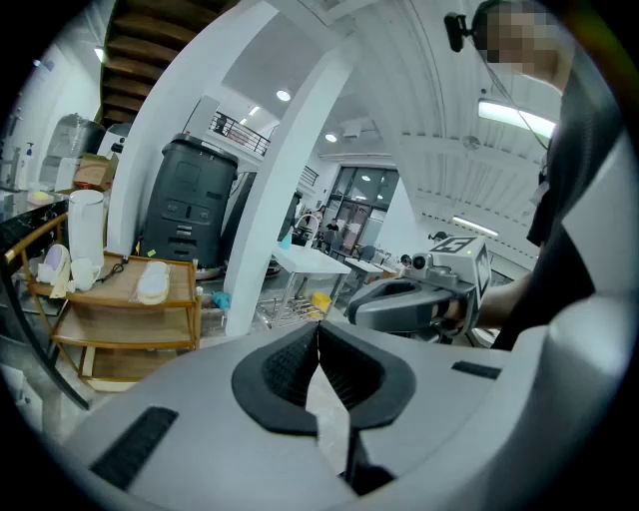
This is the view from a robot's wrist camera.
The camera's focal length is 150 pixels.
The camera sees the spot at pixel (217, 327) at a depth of 0.91m.
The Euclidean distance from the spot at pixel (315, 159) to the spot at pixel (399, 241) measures 5.13m.
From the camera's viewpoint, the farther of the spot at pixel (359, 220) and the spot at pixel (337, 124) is the spot at pixel (359, 220).
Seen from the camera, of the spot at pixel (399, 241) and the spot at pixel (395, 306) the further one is the spot at pixel (399, 241).
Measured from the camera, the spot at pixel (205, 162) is 0.79m away.
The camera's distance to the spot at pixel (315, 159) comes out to 6.31m.
